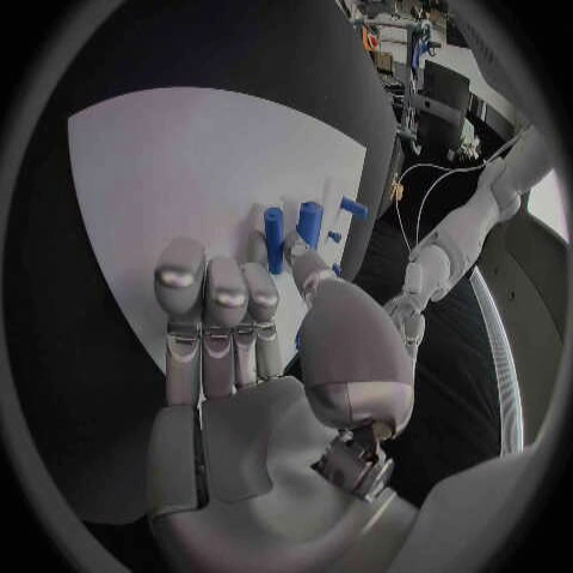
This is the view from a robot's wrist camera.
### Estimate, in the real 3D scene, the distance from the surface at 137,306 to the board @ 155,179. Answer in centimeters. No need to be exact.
6

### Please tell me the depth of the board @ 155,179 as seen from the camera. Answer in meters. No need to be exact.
0.06

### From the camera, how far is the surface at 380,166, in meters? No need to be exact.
0.38

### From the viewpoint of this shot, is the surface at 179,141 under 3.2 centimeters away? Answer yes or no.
No

